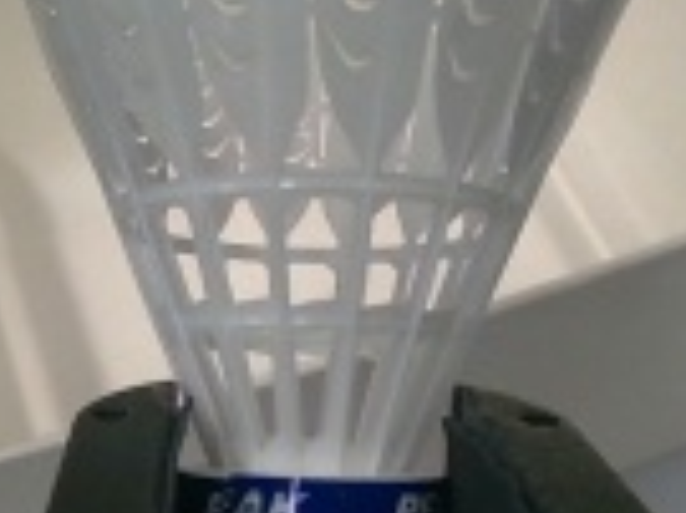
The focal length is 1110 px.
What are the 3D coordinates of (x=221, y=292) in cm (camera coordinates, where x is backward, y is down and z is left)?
(-8.8, 0.3, 1.0)

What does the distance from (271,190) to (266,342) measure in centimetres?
1.2

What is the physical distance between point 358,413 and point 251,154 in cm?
2.3

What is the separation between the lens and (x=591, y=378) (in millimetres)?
234

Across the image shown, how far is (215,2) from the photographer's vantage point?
0.08 meters

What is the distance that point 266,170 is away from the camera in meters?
0.09

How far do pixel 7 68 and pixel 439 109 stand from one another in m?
0.27

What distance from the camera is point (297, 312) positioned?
88 millimetres

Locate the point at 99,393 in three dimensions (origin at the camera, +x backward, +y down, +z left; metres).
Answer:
(-0.330, 0.042, 0.075)

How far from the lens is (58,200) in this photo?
36.7cm

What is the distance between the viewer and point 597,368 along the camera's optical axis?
9.08 inches

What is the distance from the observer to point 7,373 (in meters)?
0.33

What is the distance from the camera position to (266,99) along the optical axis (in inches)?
3.34

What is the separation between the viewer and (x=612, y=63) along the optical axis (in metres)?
0.37

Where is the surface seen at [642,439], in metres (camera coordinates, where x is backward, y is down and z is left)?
(-0.295, 0.048, -0.077)
